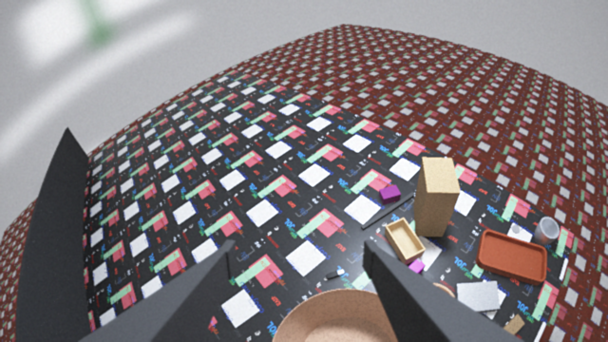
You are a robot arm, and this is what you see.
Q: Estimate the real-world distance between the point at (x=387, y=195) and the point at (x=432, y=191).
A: 7.1 inches
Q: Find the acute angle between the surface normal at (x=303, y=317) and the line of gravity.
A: 77°
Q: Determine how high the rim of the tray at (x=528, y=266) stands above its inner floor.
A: 0.6 inches
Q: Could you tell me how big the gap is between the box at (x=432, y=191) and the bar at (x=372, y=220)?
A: 0.6 inches
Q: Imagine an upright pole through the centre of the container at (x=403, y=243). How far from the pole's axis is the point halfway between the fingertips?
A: 9.8 inches
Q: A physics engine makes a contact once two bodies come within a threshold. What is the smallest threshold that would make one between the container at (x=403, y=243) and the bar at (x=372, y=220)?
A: 1.4 inches
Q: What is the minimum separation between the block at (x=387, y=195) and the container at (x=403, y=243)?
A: 2.8 inches
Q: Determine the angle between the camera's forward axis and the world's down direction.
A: 47°
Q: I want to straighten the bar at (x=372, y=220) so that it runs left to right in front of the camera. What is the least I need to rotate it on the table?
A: 28°
